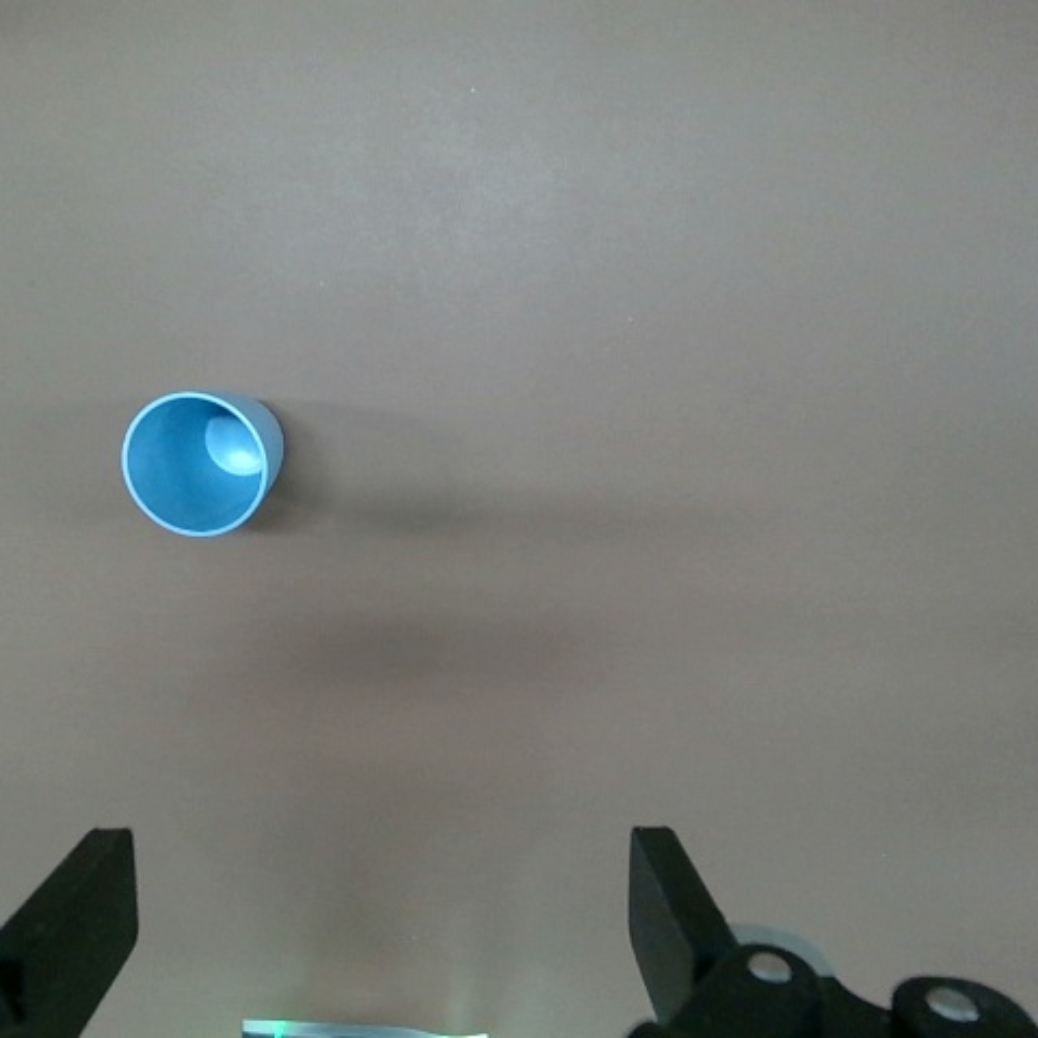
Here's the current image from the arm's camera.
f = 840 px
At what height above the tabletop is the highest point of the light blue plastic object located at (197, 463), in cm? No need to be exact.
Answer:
roughly 8 cm
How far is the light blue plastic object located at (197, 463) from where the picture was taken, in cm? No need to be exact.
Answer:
roughly 53 cm
